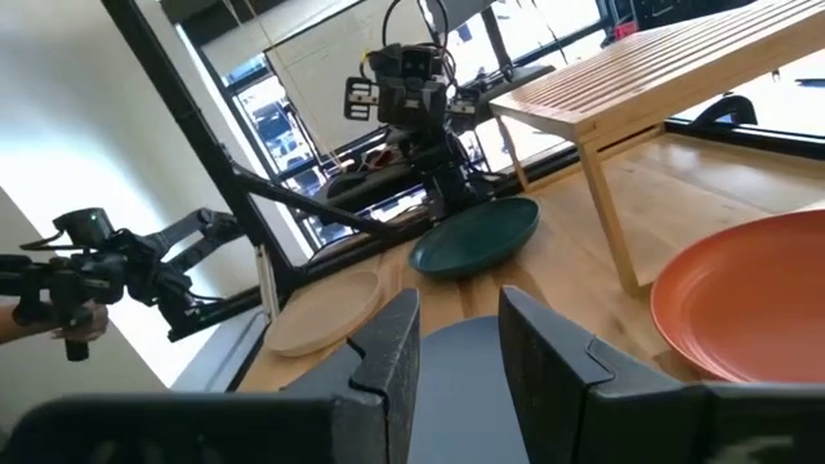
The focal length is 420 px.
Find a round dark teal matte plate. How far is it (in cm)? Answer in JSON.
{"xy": [480, 237], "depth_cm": 62.7}
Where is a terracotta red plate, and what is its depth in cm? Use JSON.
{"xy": [737, 298], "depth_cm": 30.8}
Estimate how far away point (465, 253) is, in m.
0.60
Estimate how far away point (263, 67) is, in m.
3.33
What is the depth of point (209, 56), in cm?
331.4
